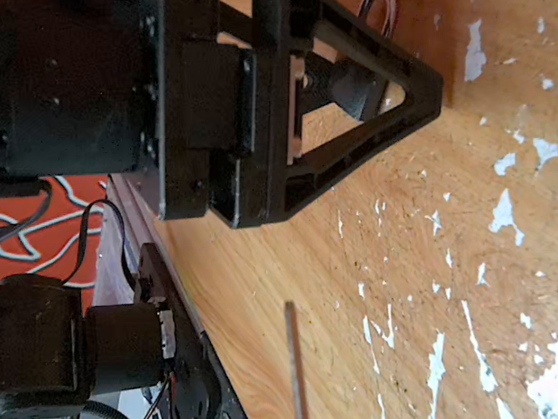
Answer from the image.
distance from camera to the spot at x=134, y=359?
Close to 435 mm.
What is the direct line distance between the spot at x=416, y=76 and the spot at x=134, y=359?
Somewhere around 327 mm.
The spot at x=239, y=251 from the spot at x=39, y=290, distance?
154 mm
